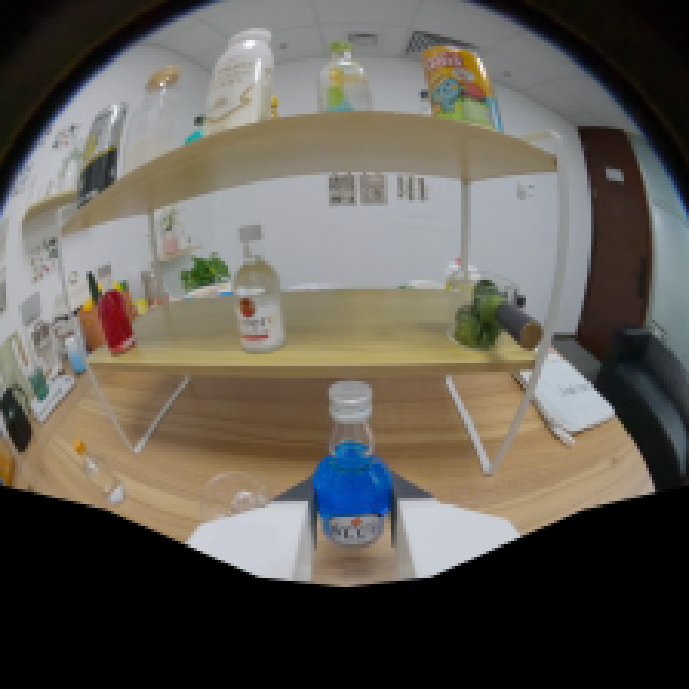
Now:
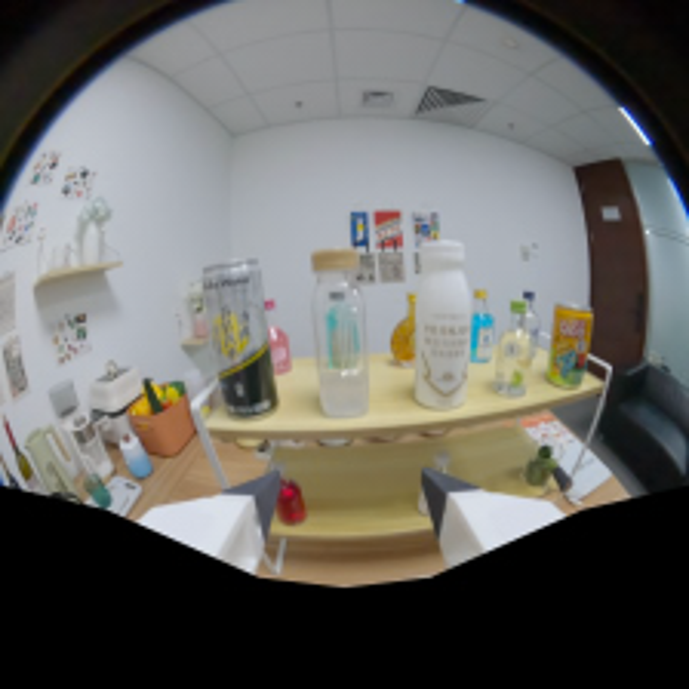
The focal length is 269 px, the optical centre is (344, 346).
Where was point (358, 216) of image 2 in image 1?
hidden
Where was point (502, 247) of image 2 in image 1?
[496, 181]
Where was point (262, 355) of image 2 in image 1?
[104, 154]
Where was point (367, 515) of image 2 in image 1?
[184, 346]
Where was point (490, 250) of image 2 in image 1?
[482, 182]
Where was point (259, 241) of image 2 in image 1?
hidden
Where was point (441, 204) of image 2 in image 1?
hidden
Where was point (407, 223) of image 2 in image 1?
hidden
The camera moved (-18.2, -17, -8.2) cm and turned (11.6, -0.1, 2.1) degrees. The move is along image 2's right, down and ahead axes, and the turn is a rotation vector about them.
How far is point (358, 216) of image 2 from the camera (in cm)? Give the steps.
Match in image 1: hidden, so can't triangulate
Estimated depth ≈ 185.6 cm
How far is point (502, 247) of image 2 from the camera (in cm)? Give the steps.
Match in image 1: (496, 181)
Lens distortion: too large to triangulate
Estimated depth ≈ 188.2 cm
